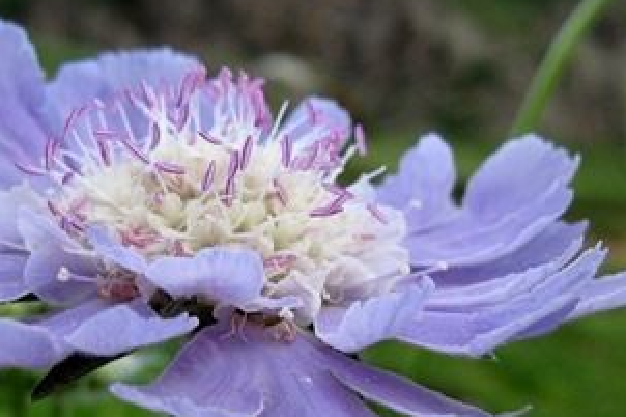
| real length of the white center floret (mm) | 28 |
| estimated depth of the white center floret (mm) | 199 |
